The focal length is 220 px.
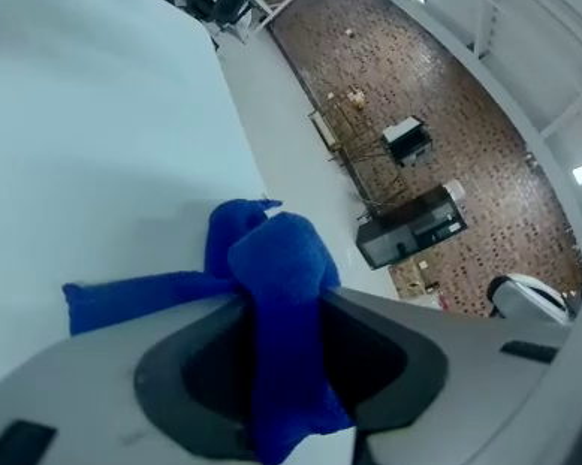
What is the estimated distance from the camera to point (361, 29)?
2.904 meters

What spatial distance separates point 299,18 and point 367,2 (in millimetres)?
1447

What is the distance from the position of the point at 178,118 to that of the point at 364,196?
11.445 ft

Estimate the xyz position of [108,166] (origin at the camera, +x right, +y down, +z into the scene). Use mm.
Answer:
(-83, -25, 81)

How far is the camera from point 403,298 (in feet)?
9.862

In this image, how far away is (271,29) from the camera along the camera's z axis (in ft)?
11.828

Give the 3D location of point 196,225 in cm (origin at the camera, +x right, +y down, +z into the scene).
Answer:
(-5.0, -0.3, 11.5)

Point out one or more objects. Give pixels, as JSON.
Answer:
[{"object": "cloth", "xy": [276, 257]}, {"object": "table", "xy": [21, 121]}]

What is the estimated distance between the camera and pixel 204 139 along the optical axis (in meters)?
0.139

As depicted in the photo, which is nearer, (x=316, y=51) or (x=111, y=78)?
(x=111, y=78)

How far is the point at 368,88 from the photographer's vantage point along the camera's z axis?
309.1 centimetres

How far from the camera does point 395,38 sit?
2.711 metres

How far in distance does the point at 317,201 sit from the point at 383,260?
3.305ft

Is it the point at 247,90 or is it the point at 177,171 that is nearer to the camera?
the point at 177,171

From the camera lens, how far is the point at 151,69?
0.374 ft

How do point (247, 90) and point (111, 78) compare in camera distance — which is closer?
point (111, 78)

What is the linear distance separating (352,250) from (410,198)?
1.429 meters

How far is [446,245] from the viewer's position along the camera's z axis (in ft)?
9.683
